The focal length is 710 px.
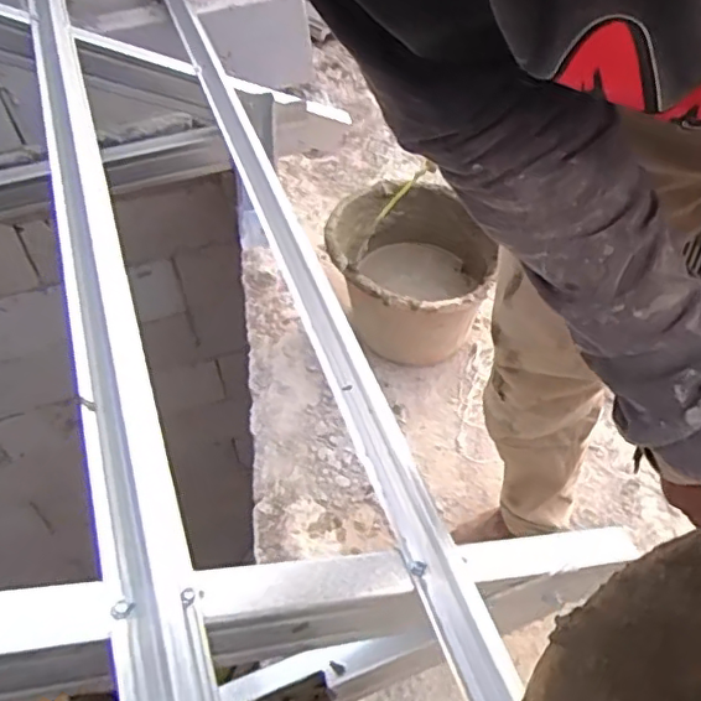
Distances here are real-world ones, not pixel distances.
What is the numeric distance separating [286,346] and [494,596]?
1.854 feet

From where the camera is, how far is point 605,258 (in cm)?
33.9

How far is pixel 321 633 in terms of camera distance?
558 mm

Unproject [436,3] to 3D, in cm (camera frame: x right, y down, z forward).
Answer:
(3.5, -14.4, 27.6)

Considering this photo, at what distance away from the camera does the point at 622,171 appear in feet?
1.106

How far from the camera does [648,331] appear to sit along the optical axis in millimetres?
337

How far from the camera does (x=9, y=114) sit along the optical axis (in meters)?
1.395

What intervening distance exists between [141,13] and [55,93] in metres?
0.578

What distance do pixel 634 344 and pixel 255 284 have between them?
91.0cm

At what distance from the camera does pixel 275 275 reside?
1.212m

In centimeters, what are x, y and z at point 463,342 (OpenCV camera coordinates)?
(18.9, -1.5, 116.2)

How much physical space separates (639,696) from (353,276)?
0.640m

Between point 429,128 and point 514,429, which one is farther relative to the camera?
point 514,429

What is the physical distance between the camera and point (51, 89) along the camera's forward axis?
2.891 ft

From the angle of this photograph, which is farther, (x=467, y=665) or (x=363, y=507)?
(x=363, y=507)

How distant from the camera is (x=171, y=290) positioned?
168.4 cm

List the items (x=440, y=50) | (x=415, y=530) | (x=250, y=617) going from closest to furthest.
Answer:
(x=440, y=50) → (x=250, y=617) → (x=415, y=530)

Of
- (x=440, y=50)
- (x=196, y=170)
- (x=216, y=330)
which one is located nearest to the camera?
(x=440, y=50)

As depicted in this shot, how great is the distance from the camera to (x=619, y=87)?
23.7cm

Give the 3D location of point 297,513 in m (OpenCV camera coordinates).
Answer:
(-0.064, 0.203, 0.935)

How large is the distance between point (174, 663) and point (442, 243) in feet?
2.694

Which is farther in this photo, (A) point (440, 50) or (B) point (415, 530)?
(B) point (415, 530)

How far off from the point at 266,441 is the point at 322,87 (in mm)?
951
